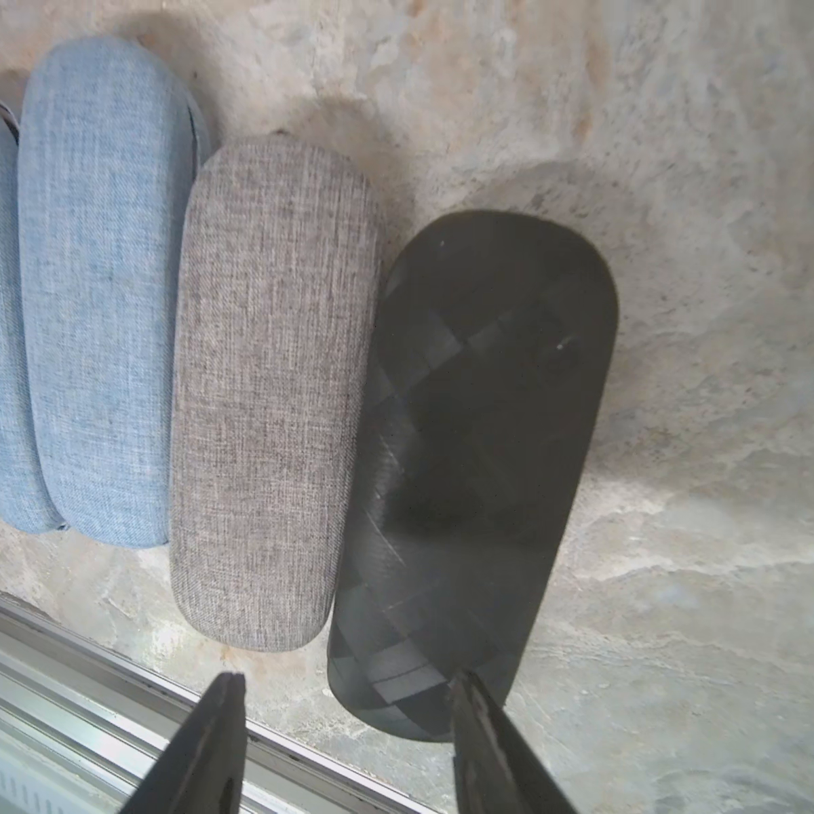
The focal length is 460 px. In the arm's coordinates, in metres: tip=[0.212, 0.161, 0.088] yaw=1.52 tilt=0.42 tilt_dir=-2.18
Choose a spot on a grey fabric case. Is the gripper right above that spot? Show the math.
Grey fabric case: at (279, 269)
Where the gripper would land: (398, 579)
Offset right in the picture ≈ -0.036 m
Offset up in the picture ≈ 0.080 m
Picture right, in the arm's axes = (cos(yaw), sin(yaw)) = (cos(1.52), sin(1.52)) = (0.051, 0.999)
Picture up, in the arm's axes = (-sin(yaw), cos(yaw)) = (-0.999, 0.051)
Move = offset right * picture right + offset up * picture up = -0.036 * (0.051, 0.999) + 0.080 * (-0.999, 0.051) = (-0.082, -0.032) m
Goal = tip + move = (0.212, 0.161) + (-0.082, -0.032) = (0.130, 0.129) m
Length of the move = sqrt((-0.082)^2 + (-0.032)^2) = 0.088 m
Lined up (within 0.02 m)? 0.088 >= 0.02, so no
